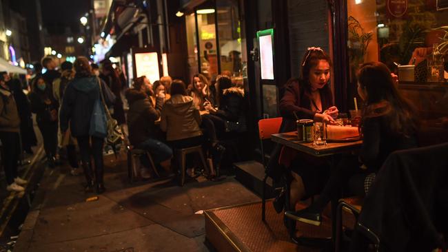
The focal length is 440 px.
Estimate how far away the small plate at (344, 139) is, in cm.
384.6
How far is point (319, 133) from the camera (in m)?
3.910
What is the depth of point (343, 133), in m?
3.883
